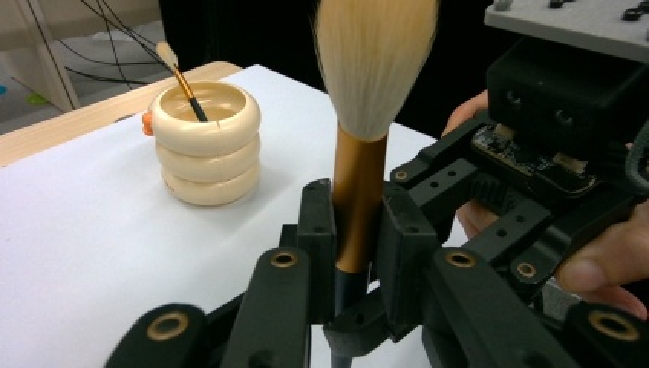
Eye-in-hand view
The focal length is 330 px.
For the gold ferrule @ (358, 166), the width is 0.5 in.
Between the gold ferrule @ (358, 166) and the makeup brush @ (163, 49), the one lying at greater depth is the makeup brush.
